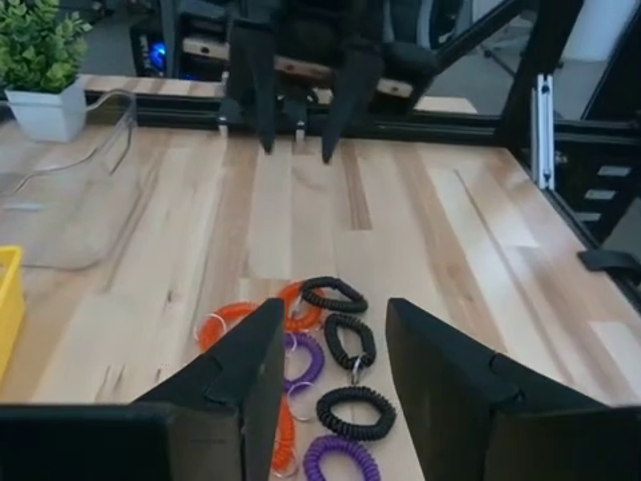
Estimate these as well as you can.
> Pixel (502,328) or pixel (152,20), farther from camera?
pixel (152,20)
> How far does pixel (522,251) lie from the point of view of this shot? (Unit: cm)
46.0 cm
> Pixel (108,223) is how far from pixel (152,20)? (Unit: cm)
227.1 cm
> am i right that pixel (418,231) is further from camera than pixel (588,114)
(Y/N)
N
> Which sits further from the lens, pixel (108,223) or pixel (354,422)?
pixel (108,223)
